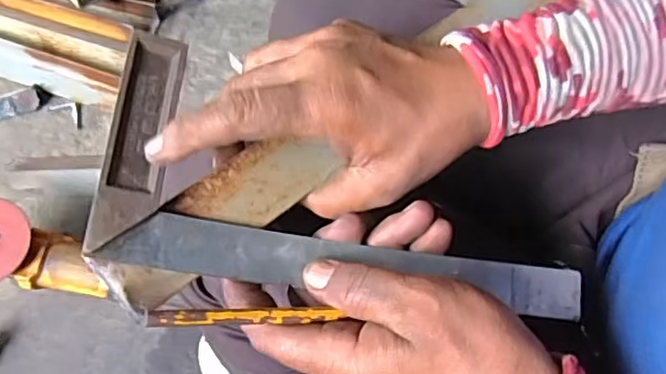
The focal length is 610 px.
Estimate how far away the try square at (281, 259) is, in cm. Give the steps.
Endpoints: (127, 56), (580, 319)
Real size: about 26.8 cm
Size in pixels = sqrt((580 - 127)^2 + (319 - 56)^2) = 524 px
Distance from the camera = focal length * real size / size in pixels = 610 * 26.8 / 524 = 31.2 cm
